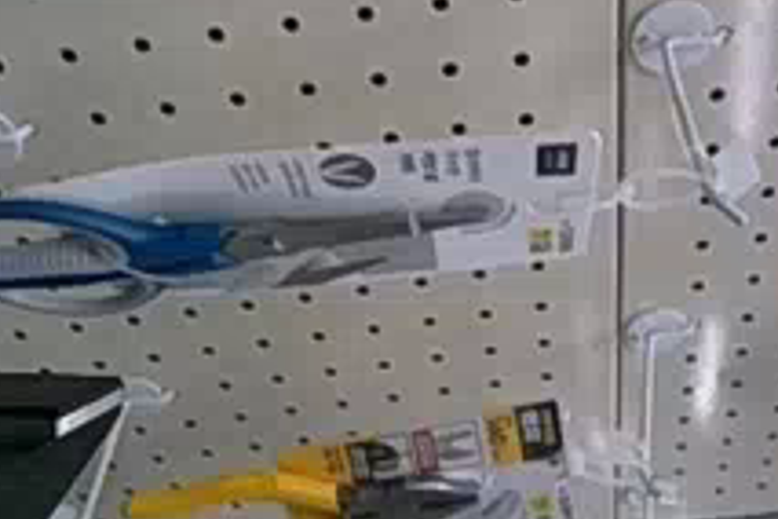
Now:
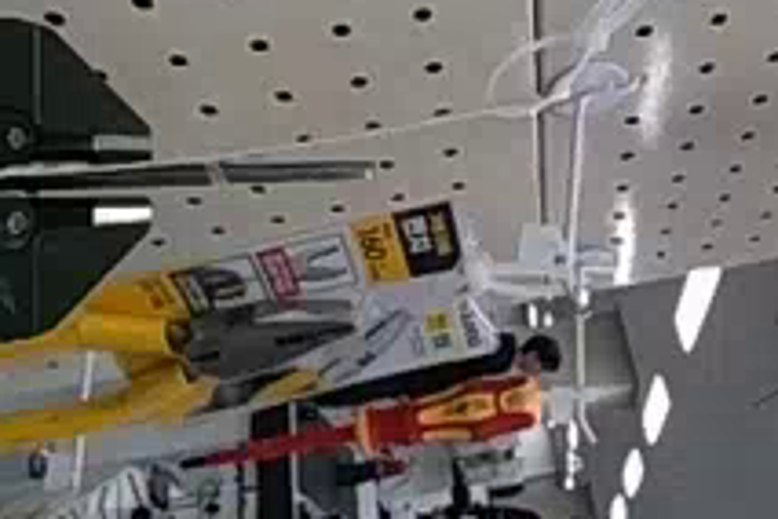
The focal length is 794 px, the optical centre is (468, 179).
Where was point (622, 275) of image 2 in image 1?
[685, 509]
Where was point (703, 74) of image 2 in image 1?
[745, 323]
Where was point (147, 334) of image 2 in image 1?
[323, 494]
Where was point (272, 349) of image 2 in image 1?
[417, 512]
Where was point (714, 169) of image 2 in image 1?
[761, 409]
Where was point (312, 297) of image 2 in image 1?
[448, 473]
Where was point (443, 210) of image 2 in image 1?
[551, 407]
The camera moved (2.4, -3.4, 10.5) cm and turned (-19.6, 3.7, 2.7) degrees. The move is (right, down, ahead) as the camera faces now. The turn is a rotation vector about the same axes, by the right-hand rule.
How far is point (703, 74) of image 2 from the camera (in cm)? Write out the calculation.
In image 1: (745, 323)
Lens distortion: small
Corrected for the turn = (745, 323) rotated by (19.6, -3.7, -2.7) degrees = (688, 37)
Parallax in y = 37 − 74 = -37 px
Pixels from centre = 37 − 179 = -142 px
Depth = (focal length × move down − pixels from centre × move ahead) ÷ parallax = (794 × (-3.4) − (-142) × 10.5) ÷ (-37) = (-2699.6 − (-1491)) ÷ (-37) = -1208.6 ÷ (-37) = 32.7 cm
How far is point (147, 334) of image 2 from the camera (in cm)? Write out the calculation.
In image 1: (323, 494)
Lens distortion: small
Corrected for the turn = (323, 494) rotated by (19.6, -3.7, -2.7) degrees = (289, 216)
Parallax in x = 289 − 147 = 142 px
Pixels from centre = 289 − 468 = -179 px
Depth = (focal length × move right − pixels from centre × move ahead) ÷ parallax = (794 × 2.4 − (-179) × 10.5) ÷ 142 = (1905.6 − (-1879.5)) ÷ 142 = 3785.1 ÷ 142 = 26.7 cm
